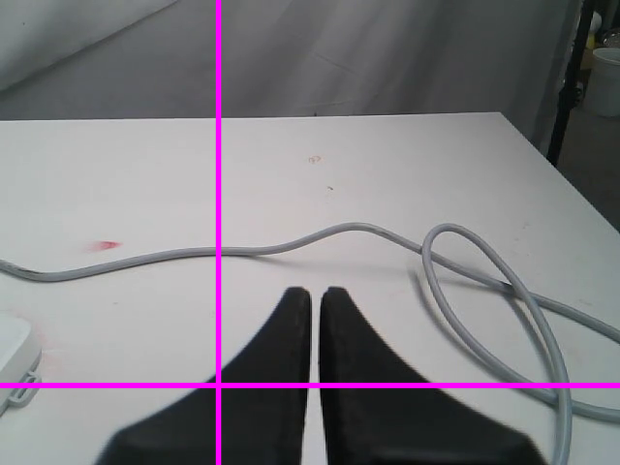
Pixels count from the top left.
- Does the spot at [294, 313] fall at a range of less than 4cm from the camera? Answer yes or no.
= No.
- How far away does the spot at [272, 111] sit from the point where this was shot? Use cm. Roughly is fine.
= 96
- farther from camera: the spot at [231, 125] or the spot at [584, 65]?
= spot at [584, 65]
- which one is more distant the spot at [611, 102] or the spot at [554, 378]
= spot at [611, 102]
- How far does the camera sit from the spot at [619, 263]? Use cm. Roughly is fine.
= 41
